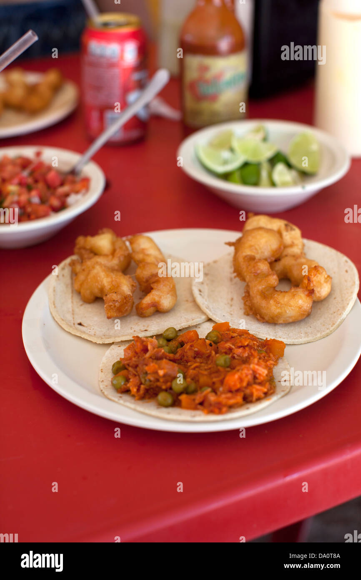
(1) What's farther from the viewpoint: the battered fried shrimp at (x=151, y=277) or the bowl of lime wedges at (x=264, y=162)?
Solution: The bowl of lime wedges.
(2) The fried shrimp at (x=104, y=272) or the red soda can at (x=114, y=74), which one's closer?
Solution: The fried shrimp.
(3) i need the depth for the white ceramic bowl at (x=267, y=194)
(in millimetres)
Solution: 736 mm.
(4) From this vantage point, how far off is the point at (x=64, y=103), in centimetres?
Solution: 99.8 cm.
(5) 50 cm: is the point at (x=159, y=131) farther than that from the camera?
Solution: Yes.
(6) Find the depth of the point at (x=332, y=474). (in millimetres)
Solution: 541 mm.
